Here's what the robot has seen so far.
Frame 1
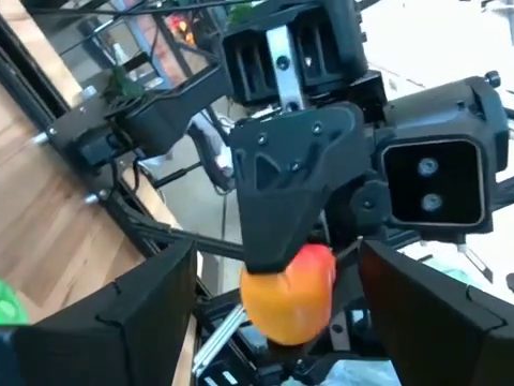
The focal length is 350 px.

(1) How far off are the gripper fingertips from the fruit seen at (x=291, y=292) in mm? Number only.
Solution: 13
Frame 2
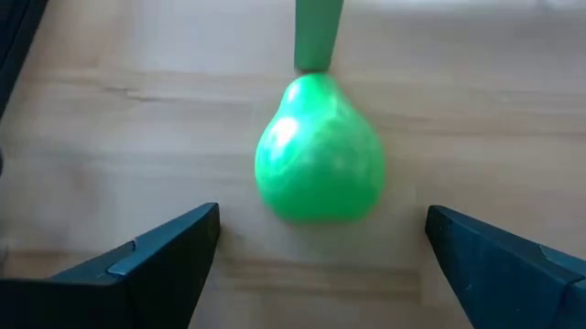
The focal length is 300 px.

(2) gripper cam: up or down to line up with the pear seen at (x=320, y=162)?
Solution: up
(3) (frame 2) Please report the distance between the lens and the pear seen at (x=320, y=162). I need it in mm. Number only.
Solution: 92
